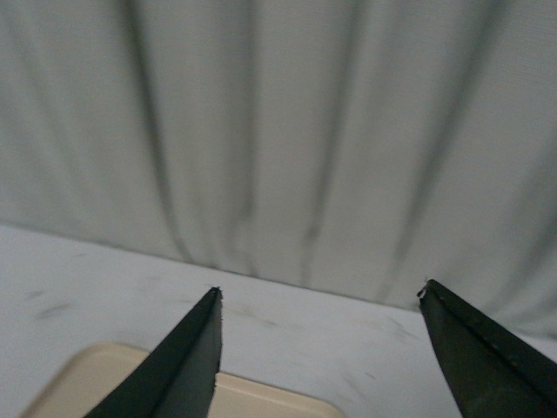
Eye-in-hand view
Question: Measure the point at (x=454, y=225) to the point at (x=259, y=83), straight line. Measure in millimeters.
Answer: Around 223 mm

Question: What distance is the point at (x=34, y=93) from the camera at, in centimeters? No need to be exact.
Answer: Around 37 cm

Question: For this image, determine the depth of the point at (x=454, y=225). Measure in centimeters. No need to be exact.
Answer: Around 33 cm

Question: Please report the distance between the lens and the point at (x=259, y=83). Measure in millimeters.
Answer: Around 290 mm

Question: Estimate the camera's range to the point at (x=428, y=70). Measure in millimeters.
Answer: Around 262 mm

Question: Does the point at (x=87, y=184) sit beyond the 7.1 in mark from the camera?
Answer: Yes

